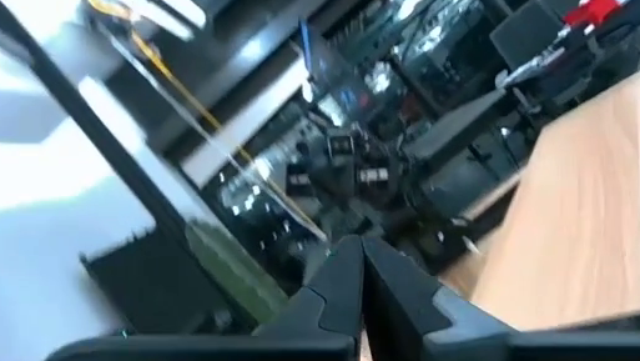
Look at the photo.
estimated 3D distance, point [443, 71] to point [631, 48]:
1.5 m.
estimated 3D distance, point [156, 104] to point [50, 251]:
1.6 m.
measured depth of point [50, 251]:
3.1 m.
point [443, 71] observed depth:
3.9 m.
